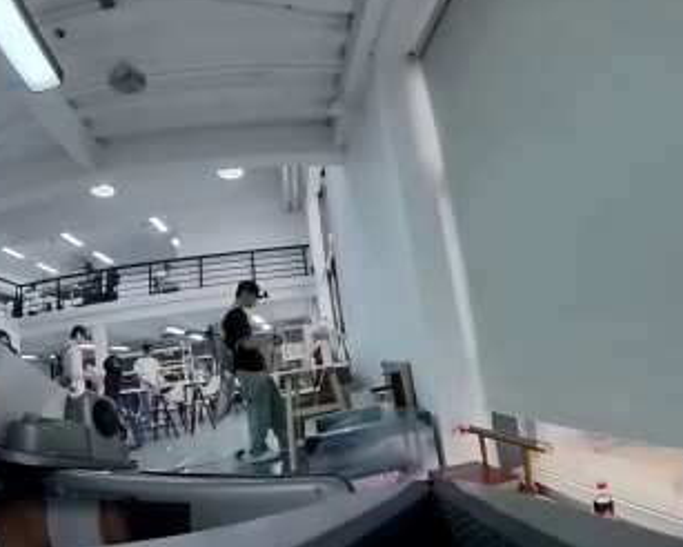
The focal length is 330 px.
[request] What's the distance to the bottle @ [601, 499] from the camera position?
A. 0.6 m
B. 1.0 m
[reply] A.
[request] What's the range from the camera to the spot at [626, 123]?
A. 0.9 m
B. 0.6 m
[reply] B.
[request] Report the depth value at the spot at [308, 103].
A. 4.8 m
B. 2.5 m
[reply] B.
